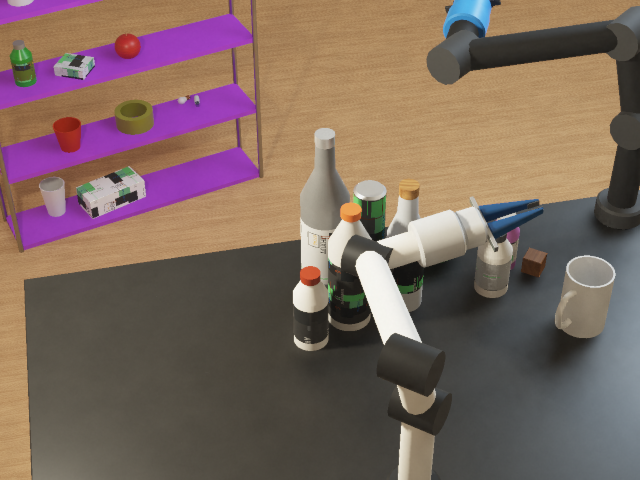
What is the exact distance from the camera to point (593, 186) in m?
3.50

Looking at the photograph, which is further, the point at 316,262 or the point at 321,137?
the point at 316,262

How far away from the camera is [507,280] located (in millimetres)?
1835

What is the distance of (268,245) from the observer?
194.5 centimetres

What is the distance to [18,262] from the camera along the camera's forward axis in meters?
3.24

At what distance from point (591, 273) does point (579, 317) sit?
7.7cm

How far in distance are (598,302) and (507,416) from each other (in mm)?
231

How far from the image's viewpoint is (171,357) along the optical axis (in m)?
1.74

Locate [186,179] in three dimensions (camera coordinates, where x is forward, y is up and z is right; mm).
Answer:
(3509, 185, -408)

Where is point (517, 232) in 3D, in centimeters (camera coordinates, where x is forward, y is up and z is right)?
(185.2, 1.2, 31.8)

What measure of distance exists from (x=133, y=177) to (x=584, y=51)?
189.0cm

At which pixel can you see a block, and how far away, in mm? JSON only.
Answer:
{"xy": [534, 262], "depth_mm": 1864}

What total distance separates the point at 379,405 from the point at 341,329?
6.48 inches

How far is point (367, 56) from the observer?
408.4cm

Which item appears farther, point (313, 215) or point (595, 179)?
point (595, 179)

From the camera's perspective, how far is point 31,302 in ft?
6.03

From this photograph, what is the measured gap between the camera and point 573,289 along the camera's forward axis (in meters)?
1.73

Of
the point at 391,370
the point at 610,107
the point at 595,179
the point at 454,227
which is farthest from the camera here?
the point at 610,107
